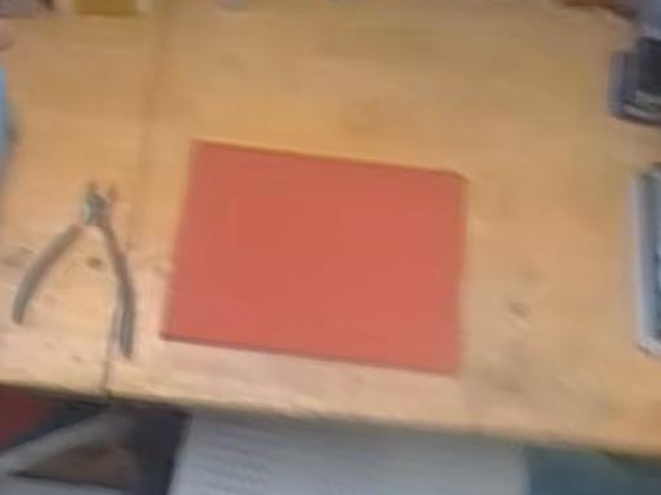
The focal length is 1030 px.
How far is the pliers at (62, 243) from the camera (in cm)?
90.9
